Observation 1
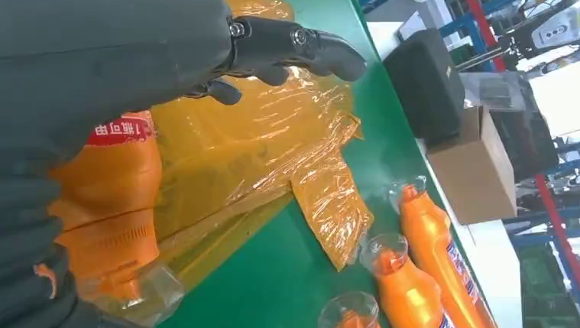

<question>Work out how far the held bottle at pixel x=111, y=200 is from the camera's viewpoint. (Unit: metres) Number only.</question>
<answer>0.158</answer>
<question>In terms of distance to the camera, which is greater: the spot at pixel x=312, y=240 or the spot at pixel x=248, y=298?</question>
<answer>spot at pixel x=312, y=240</answer>
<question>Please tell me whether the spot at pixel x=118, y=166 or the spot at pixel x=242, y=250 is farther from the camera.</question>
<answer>spot at pixel x=242, y=250</answer>
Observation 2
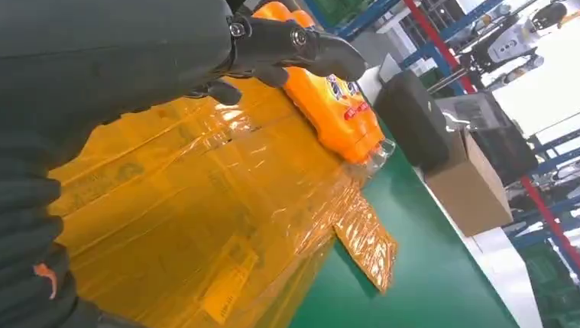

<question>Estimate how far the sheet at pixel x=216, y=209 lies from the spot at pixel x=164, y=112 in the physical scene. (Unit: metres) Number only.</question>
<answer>0.108</answer>
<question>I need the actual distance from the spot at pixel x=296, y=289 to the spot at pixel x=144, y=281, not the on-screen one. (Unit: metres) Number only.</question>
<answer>0.166</answer>
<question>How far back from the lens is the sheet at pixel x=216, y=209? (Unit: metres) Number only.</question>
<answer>0.313</answer>
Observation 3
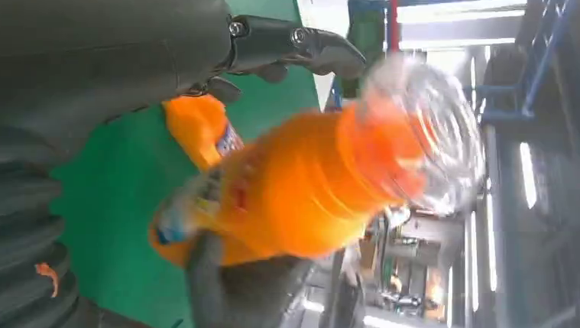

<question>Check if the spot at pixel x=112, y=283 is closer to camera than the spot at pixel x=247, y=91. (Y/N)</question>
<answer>Y</answer>
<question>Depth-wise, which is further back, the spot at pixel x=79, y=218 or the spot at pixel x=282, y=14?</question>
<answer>spot at pixel x=282, y=14</answer>
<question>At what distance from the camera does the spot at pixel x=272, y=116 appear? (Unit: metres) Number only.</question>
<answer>0.777</answer>
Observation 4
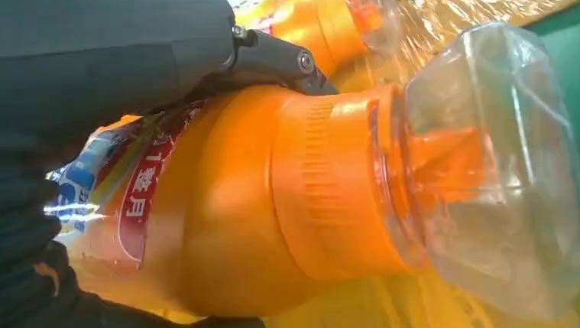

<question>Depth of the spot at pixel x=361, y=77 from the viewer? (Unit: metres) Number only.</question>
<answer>0.292</answer>
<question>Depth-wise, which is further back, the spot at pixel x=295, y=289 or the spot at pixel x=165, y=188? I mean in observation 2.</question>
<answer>spot at pixel x=295, y=289</answer>
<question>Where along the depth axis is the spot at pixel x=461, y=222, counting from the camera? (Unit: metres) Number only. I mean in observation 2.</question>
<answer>0.892</answer>
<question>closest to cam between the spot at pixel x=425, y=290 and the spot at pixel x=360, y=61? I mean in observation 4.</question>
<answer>spot at pixel x=425, y=290</answer>
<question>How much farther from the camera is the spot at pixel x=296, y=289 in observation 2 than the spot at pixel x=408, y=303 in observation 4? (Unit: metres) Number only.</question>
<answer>0.207</answer>
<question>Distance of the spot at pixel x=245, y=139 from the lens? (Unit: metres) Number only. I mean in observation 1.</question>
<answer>0.329</answer>
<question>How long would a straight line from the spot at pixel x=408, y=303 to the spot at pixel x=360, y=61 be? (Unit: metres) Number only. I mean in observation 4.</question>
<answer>0.236</answer>
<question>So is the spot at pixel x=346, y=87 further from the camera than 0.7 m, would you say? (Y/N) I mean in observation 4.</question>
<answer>N</answer>
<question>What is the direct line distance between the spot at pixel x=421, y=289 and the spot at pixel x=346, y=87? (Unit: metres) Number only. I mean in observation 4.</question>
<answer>0.192</answer>
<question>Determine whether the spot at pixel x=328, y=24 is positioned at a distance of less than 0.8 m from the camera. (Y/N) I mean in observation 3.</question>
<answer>N</answer>
